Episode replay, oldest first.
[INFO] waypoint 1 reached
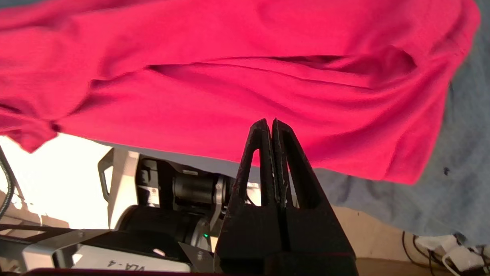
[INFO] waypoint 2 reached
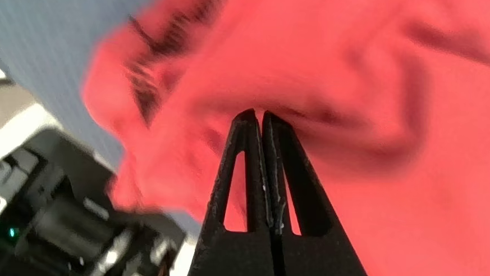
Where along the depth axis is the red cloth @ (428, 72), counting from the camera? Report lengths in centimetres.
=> 14.2
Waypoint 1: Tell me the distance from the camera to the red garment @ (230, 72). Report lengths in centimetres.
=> 23.9
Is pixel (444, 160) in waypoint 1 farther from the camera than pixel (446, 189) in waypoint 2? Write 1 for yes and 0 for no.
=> 1
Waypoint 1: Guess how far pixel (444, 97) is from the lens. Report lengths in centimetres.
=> 21.3
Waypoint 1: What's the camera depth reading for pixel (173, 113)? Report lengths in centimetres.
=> 26.0
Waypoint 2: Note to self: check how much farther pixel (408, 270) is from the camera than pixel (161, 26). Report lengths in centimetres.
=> 2.3
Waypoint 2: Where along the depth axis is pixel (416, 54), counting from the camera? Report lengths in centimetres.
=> 14.0
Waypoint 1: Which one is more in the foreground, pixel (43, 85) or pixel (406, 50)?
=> pixel (406, 50)
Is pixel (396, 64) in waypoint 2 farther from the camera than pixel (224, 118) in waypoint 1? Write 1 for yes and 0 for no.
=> 0
